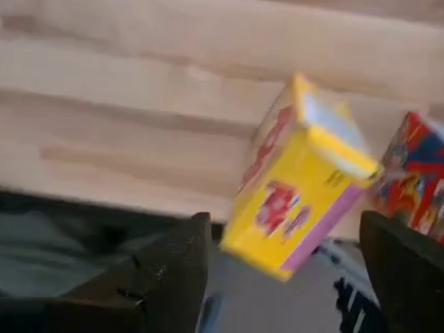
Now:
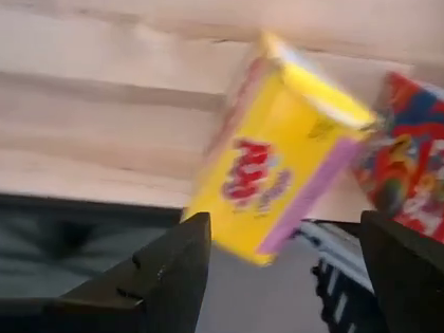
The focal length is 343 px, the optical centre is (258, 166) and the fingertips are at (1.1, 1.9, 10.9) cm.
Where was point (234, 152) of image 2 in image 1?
[266, 189]
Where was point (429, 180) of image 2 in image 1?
[432, 214]
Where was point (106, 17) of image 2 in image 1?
[165, 59]
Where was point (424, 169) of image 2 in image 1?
[429, 204]
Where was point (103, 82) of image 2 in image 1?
[158, 112]
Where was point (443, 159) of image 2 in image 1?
out of view
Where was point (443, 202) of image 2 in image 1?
[440, 235]
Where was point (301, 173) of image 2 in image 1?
[319, 210]
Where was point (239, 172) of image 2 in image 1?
[269, 206]
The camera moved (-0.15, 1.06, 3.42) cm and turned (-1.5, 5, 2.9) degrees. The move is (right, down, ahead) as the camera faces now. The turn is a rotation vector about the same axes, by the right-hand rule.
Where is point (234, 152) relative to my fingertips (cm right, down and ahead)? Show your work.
Match in image 1: (266, 189)
Lens distortion: small
Corrected for the turn = (266, 189) rotated by (1.5, -5, -2.9) degrees = (237, 180)
Parallax in y = 180 - 152 = 28 px
Pixels from centre = 180 - 166 = 14 px
Depth = (focal length · move down - pixels from centre · move ahead) / parallax = (343 · 1.06 - 14 · 3.42) / 28 = (363.58 - 47.88) / 28 = 315.7 / 28 = 11.3 cm
Right of the camera = (x - centre x) · depth / focal length = (234 - 258) · 11.3 / 343 = -0.8 cm
Down from the camera = (y - centre y) · depth / focal length = (152 - 166) · 11.3 / 343 = -0.5 cm
Offset = (right, down, depth) - fingertips = (-0.8, -0.5, 11.3) - (1.1, 1.9, 10.9) = (-1.9, -2.4, 0.4) cm
Between the fingers? no
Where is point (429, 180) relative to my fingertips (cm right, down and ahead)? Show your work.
Match in image 1: (432, 214)
Lens distortion: small
Corrected for the turn = (432, 214) rotated by (1.5, -5, -2.9) degrees = (397, 195)
Parallax in x = 397 - 429 = -32 px
Pixels from centre = 397 - 258 = 139 px
Depth = (focal length · move right - pixels from centre · move ahead) / parallax = (343 · (-0.15) - 139 · 3.42) / (-32) = (-51.45 - 475.38) / (-32) = -526.83 / (-32) = 16.5 cm
Right of the camera = (x - centre x) · depth / focal length = (429 - 258) · 16.5 / 343 = 8.2 cm
Down from the camera = (y - centre y) · depth / focal length = (180 - 166) · 16.5 / 343 = 0.7 cm
Offset = (right, down, depth) - fingertips = (8.2, 0.7, 16.5) - (1.1, 1.9, 10.9) = (7.1, -1.2, 5.6) cm
Between the fingers? no
